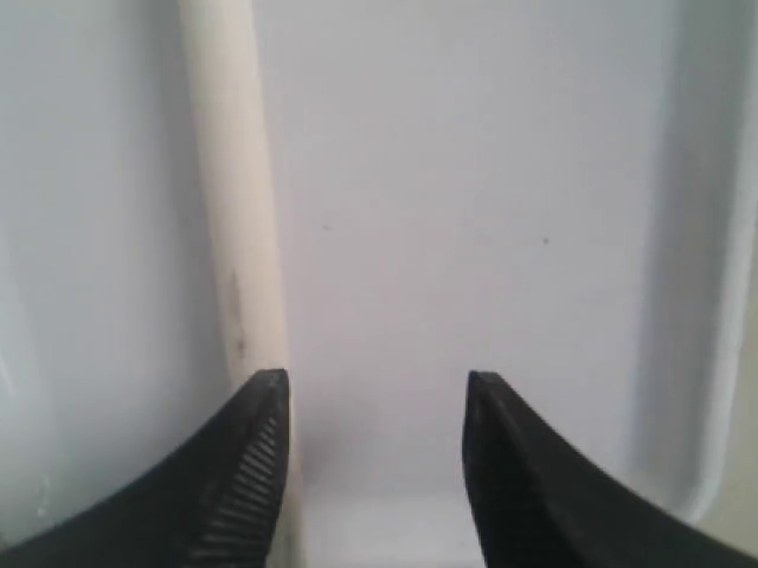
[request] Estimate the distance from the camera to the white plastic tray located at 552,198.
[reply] ~14.2 cm.
